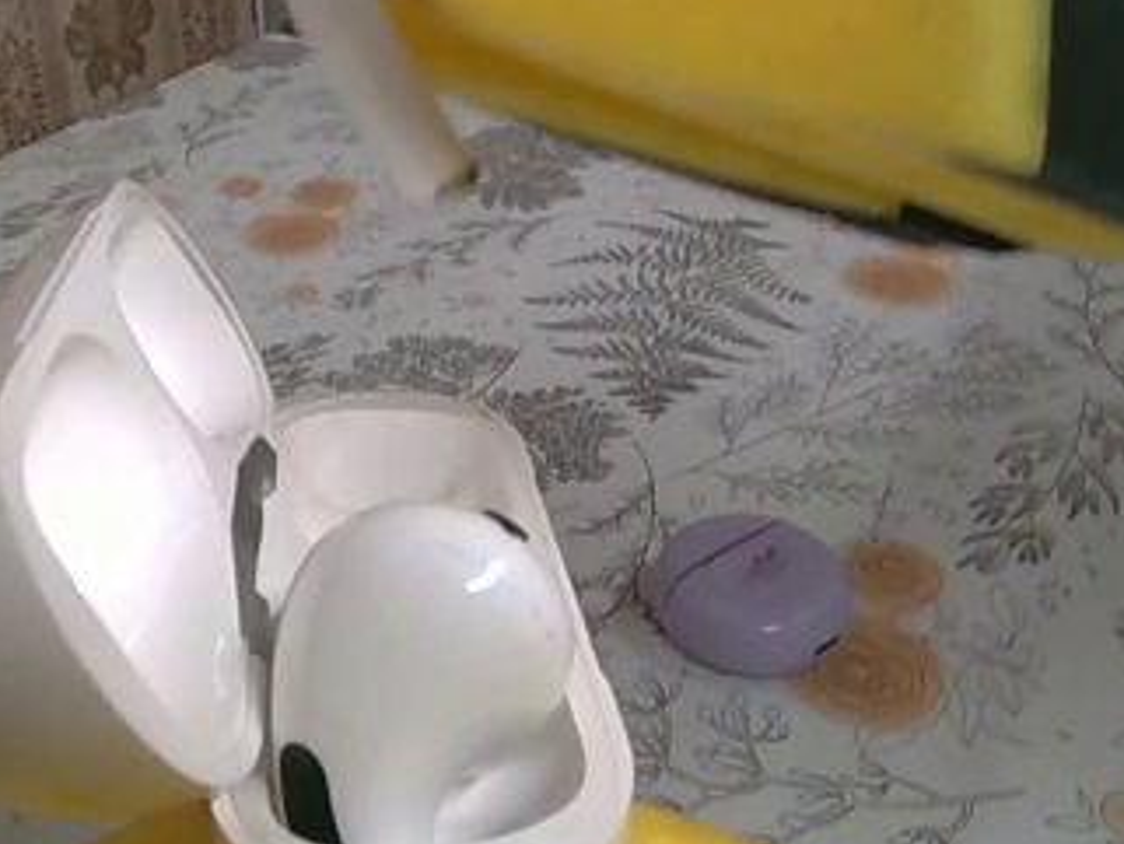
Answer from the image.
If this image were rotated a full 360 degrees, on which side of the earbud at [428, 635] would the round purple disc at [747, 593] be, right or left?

right

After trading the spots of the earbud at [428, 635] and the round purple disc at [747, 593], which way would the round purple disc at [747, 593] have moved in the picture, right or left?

left

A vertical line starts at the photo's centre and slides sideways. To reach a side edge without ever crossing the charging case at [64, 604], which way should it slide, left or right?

right

